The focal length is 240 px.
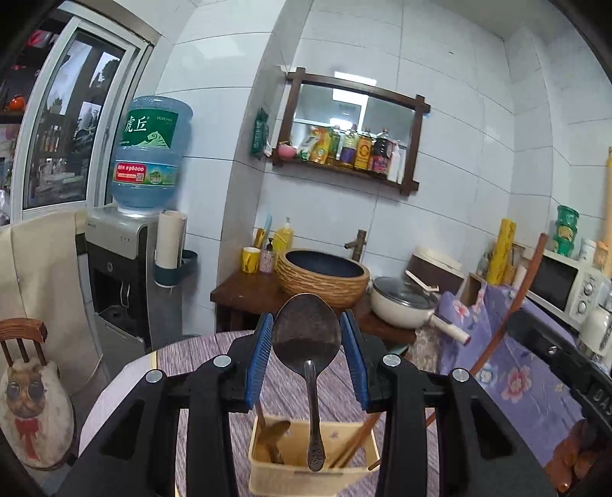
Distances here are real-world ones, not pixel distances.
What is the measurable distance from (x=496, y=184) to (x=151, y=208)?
173.8 centimetres

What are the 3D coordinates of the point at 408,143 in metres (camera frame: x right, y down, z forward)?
(0.525, -0.586, 1.033)

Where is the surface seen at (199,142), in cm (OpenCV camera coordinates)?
(-40.3, -43.0, 73.9)

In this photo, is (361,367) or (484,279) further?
(484,279)

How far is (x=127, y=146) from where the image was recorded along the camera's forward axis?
514 millimetres

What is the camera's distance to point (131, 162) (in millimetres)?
532

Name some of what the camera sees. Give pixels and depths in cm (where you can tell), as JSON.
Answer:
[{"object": "spoon", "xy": [306, 337], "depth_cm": 11.4}, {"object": "water dispenser", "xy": [118, 275]}, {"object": "chair", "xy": [27, 344]}, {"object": "caddy", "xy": [312, 474]}]

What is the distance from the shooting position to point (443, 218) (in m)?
1.11

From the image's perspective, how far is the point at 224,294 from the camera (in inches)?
32.44

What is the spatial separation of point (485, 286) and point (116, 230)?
159.3 cm

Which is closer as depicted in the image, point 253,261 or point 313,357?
point 313,357

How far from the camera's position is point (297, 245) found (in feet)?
3.97

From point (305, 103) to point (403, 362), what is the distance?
4.198 ft

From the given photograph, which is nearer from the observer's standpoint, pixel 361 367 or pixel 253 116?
pixel 361 367

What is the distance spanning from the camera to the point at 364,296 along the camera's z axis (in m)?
1.05

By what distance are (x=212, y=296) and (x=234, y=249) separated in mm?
246

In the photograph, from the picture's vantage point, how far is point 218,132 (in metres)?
0.73

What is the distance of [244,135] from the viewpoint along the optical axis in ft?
2.52
